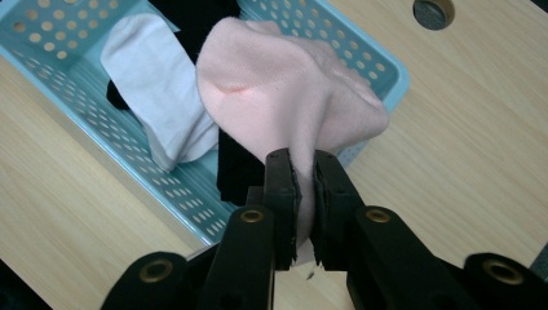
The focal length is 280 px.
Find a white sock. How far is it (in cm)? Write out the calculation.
Position in the image: (145, 61)
Endpoints: (123, 18), (198, 157)
Apparent span = sqrt((198 - 123)^2 + (157 - 18)^2) = 158 px
Physical span ≈ 17.5 cm
Distance from the camera = focal length * physical span / apparent span = 280 * 17.5 / 158 = 31.0 cm
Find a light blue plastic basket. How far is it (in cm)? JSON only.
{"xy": [53, 30], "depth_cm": 26.7}
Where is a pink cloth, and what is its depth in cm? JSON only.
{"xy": [286, 100], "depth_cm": 10.6}
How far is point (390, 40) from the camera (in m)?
0.320
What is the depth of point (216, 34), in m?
0.124
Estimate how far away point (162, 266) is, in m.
0.057
